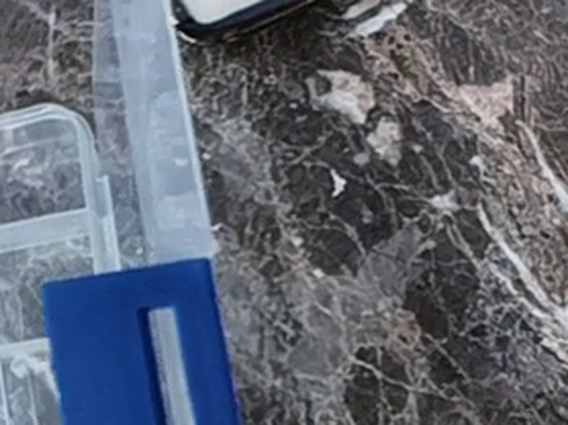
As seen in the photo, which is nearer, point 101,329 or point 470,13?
point 101,329

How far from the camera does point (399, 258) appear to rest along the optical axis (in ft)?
0.519

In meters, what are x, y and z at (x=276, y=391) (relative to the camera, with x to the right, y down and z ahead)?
(-0.001, 0.039, 0.151)

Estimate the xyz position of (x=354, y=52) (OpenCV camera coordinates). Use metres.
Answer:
(0.017, -0.040, 0.170)

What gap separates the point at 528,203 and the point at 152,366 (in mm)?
116

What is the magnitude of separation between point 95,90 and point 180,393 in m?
0.110

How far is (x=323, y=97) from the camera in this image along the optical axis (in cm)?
16.7

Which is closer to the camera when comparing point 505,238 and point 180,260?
point 180,260

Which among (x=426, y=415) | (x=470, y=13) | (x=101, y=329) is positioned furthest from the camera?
(x=470, y=13)

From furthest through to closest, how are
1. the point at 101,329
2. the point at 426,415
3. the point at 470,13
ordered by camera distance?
the point at 470,13
the point at 426,415
the point at 101,329

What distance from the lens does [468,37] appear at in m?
0.172

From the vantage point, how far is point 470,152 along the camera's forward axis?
0.165 metres

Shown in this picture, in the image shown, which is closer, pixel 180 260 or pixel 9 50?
pixel 180 260

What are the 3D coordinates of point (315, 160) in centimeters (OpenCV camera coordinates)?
(0.7, -1.2, 16.3)

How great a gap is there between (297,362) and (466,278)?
4.4 cm

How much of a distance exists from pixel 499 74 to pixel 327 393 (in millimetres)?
89

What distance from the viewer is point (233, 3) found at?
15.3 cm

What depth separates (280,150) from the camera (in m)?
0.163

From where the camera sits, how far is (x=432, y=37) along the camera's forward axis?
17.2 centimetres

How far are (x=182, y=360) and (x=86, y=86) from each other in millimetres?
109

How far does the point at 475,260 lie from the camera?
0.159 metres

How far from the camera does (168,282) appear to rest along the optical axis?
77 mm
